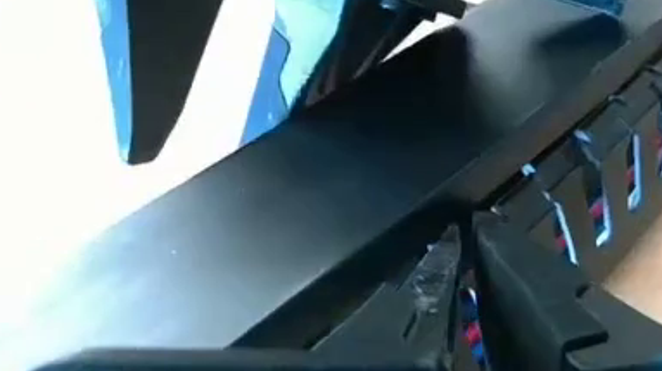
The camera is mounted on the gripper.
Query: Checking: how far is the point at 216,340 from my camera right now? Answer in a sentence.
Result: The estimated depth of the point at 216,340 from the camera is 9.1 cm.
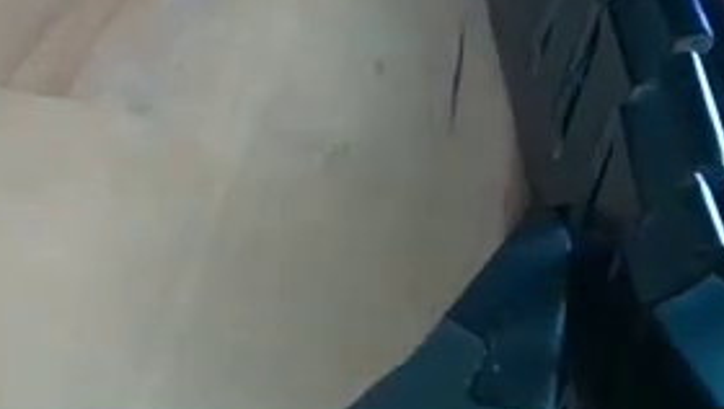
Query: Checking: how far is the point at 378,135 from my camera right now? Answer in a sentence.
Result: The estimated depth of the point at 378,135 from the camera is 11.0 cm.
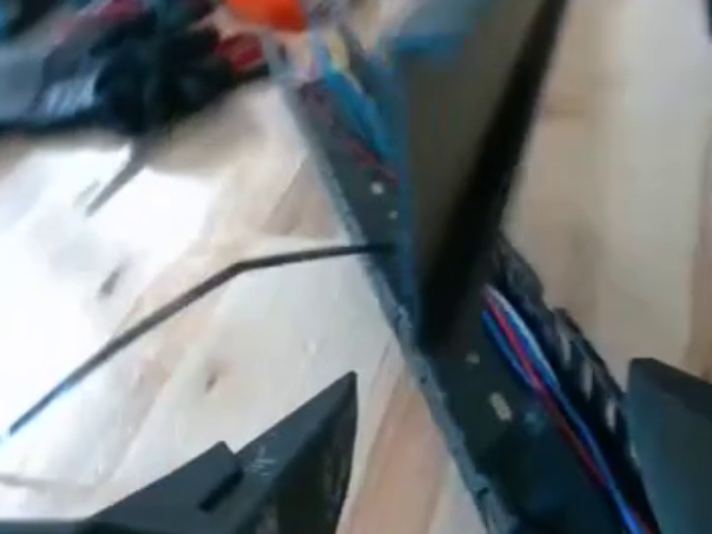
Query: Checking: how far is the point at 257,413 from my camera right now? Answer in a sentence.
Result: The estimated depth of the point at 257,413 from the camera is 26.9 cm.
